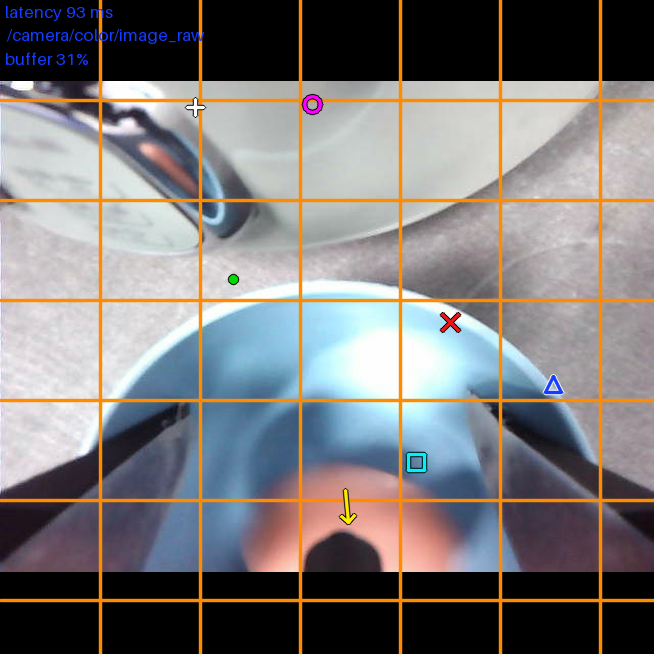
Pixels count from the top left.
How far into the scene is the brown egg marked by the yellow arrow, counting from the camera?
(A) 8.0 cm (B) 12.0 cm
(B) 12.0 cm
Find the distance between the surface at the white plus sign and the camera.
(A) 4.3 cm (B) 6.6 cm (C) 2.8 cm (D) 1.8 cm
(B) 6.6 cm
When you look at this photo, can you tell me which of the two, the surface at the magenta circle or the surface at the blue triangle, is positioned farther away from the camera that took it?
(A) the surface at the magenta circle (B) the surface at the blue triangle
(B) the surface at the blue triangle
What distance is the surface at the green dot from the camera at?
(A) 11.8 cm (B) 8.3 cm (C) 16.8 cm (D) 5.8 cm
(C) 16.8 cm
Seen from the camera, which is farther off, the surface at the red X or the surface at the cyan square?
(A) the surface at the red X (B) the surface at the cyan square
(B) the surface at the cyan square
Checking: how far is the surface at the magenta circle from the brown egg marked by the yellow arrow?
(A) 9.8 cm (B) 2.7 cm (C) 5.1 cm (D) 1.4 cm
(A) 9.8 cm
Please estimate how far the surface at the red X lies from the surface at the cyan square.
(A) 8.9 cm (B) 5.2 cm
(B) 5.2 cm
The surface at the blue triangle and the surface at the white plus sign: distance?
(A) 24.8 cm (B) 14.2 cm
(B) 14.2 cm
